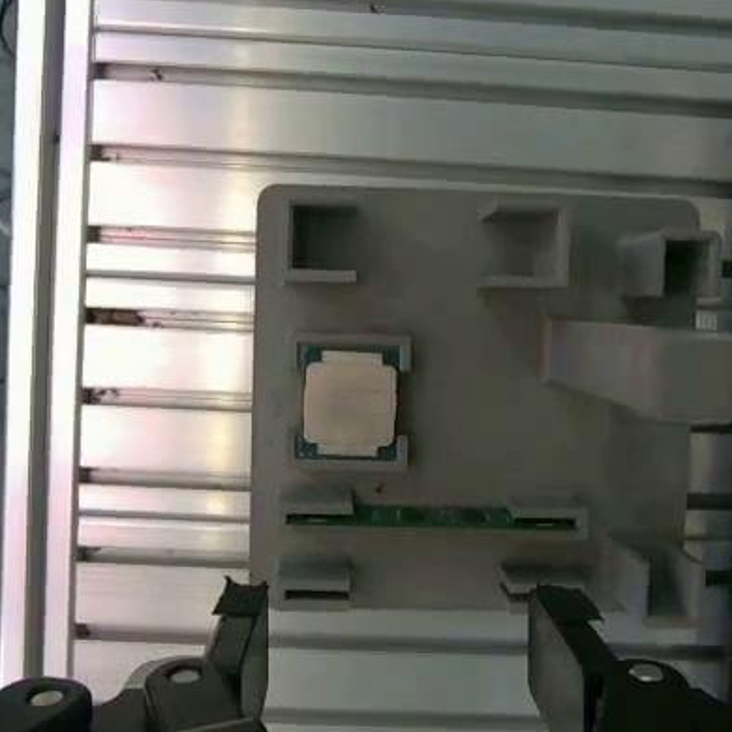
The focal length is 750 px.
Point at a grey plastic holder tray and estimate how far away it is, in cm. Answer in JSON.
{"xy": [530, 466], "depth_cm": 36.9}
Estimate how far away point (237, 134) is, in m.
0.36
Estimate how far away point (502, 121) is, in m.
0.37
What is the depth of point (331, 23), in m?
0.36
